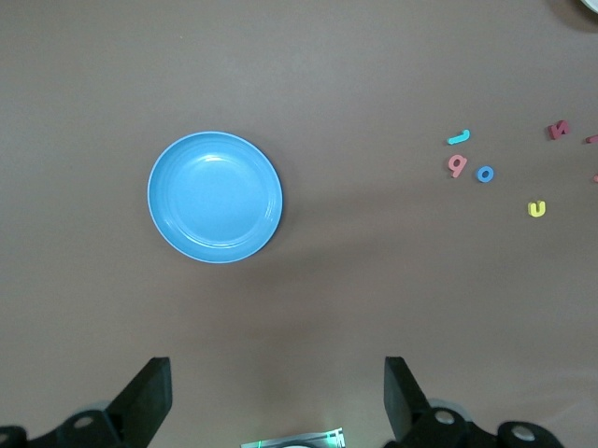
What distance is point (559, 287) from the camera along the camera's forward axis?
0.614 metres

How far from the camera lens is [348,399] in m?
0.655

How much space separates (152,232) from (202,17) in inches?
12.61

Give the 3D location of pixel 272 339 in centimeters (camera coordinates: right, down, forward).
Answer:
(-5.0, 19.0, 61.8)

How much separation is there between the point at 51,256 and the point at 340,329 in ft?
1.583

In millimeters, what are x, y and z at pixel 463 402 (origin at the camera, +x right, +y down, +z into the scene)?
(300, 324, 666)

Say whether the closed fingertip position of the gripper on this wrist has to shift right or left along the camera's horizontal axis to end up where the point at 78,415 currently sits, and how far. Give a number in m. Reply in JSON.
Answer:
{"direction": "left", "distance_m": 0.055}

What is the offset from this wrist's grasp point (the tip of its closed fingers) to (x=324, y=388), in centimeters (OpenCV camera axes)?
(5.1, 22.6, 48.3)

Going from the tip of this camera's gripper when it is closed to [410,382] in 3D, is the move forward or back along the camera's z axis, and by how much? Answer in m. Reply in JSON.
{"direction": "back", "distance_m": 0.038}

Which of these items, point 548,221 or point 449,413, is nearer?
point 449,413

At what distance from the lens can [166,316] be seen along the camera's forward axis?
602 millimetres

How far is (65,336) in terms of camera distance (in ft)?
1.983

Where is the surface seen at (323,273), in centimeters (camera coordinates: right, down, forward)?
(3.6, 7.3, 59.2)

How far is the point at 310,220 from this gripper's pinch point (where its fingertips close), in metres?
0.412

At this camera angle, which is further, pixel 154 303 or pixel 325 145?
pixel 154 303

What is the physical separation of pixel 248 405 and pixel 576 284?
61.2 centimetres

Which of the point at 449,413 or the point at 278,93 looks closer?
the point at 449,413

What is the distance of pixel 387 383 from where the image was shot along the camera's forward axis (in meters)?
0.145

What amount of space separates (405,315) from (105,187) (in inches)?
20.68

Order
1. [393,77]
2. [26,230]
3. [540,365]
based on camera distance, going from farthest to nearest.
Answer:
[540,365] > [26,230] > [393,77]

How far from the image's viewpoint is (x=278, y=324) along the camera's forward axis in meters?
0.612

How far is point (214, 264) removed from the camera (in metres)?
0.581

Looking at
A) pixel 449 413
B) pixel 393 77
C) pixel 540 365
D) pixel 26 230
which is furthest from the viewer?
pixel 540 365

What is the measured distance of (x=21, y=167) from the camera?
53.2 centimetres

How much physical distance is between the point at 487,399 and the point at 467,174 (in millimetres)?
426

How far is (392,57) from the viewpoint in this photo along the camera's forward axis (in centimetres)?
51.2

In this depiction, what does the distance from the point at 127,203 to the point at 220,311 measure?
22.5 cm
